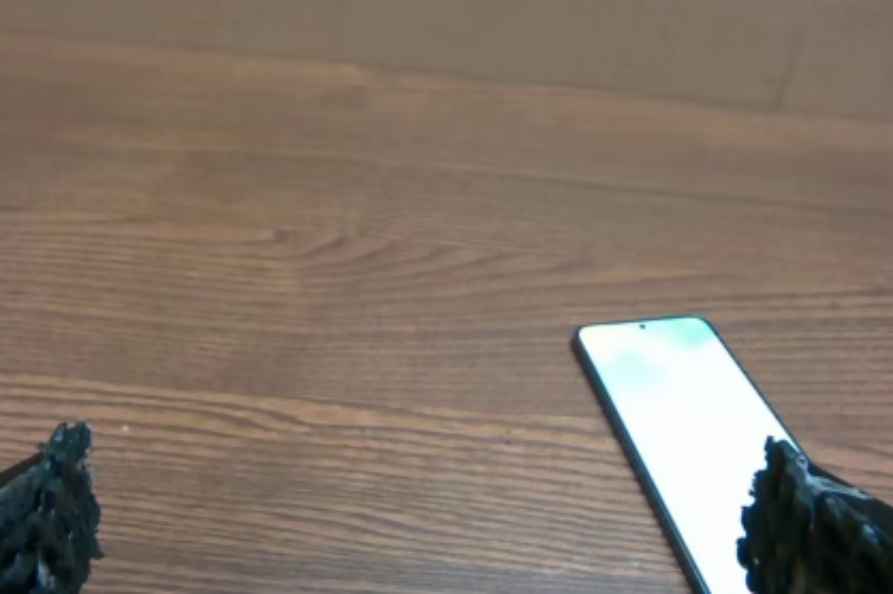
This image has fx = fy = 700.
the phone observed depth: 12.1 in
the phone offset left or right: Right 4.6 in
